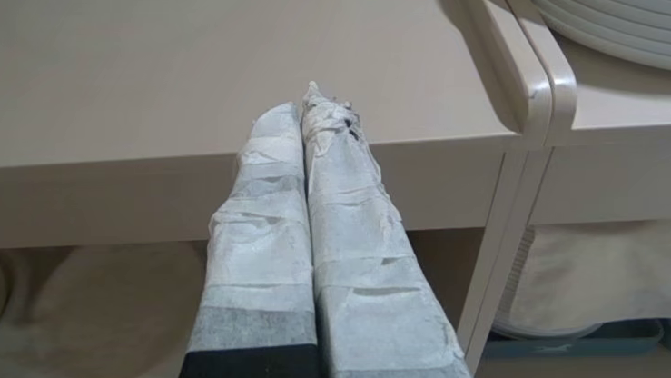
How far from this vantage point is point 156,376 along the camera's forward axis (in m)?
0.681

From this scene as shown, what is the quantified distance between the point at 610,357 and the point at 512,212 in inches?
17.14

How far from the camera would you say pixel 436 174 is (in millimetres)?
381

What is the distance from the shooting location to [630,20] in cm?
37.5

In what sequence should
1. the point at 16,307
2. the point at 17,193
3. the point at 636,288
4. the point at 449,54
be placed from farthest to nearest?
the point at 16,307 → the point at 636,288 → the point at 449,54 → the point at 17,193

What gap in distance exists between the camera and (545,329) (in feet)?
2.349

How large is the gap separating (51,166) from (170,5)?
189mm

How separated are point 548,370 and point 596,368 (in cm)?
5.5

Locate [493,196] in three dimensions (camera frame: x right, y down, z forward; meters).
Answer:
(0.103, 0.004, 0.409)

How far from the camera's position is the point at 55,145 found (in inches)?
14.16

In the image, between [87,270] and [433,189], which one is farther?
[87,270]

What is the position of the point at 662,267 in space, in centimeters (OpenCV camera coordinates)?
(32.6, 7.8, 64.3)

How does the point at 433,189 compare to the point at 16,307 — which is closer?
the point at 433,189

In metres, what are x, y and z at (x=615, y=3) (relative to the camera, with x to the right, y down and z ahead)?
(0.168, -0.114, 0.372)

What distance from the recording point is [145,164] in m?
0.355

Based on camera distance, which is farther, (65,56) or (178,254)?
(178,254)

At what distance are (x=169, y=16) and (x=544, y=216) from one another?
324 millimetres

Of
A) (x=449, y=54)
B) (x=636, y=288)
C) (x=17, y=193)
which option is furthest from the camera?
(x=636, y=288)

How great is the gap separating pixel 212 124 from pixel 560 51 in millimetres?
220

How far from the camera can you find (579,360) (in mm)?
759

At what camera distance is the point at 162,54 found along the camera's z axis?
422 millimetres

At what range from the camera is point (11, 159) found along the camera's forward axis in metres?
0.352

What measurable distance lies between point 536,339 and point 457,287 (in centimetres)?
27.7
